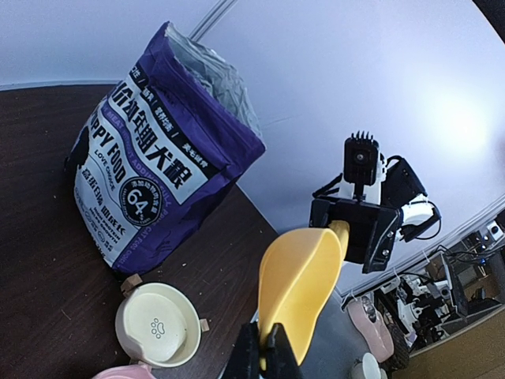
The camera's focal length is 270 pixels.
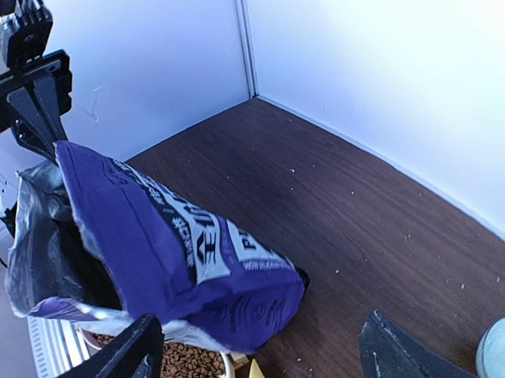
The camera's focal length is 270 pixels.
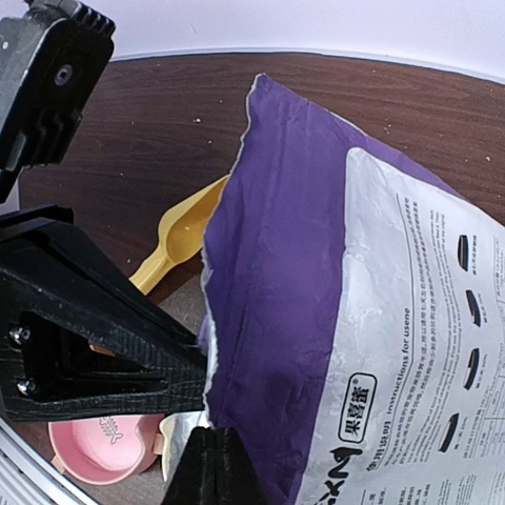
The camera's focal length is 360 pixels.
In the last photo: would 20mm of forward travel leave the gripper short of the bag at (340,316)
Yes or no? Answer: Yes
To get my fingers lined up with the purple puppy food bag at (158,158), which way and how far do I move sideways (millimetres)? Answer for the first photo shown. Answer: Best guess: 116mm to the left.
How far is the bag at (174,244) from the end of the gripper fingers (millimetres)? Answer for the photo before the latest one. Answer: roughly 97mm
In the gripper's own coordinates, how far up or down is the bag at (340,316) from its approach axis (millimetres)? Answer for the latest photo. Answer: Roughly 20mm up.
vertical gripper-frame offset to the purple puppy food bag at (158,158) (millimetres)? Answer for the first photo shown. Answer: It's 11mm up.
